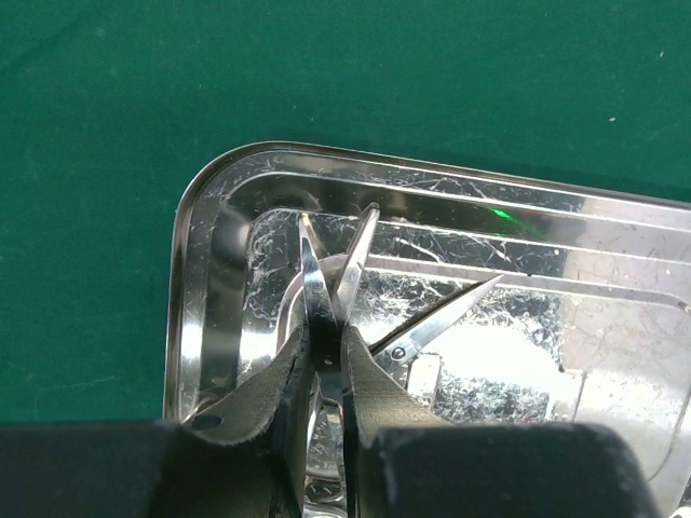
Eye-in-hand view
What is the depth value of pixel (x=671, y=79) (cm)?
roughly 14.7 centimeters
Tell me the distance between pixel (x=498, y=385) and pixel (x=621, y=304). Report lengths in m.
roughly 0.058 meters
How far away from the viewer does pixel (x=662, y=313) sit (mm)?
roughly 164 millimeters
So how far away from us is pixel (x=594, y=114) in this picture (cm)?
roughly 14.7 centimeters
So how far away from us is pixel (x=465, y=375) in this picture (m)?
roughly 0.157 meters
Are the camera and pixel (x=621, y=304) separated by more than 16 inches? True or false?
false
